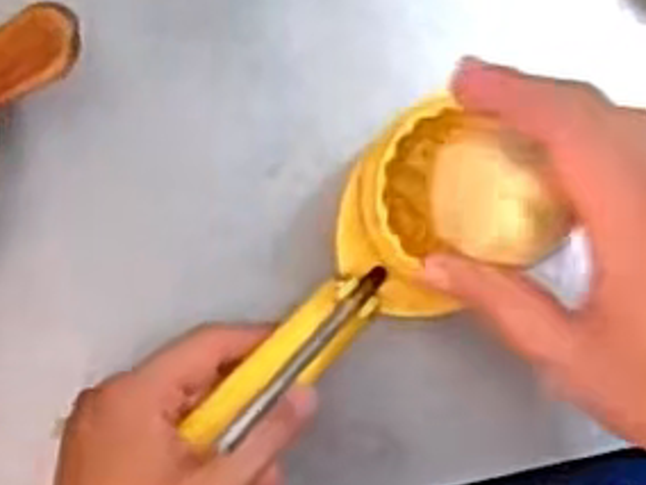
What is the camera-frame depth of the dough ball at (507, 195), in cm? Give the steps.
Opposite edges: (499, 127), (499, 268)
Real span across the line of sight ≈ 4.9 cm
Span in the image = 268 − 127 = 141 px
Focal length ≈ 1390 px
Depth = focal length × real span ÷ span in the image = 1390 × 4.9 ÷ 141 = 48.3 cm
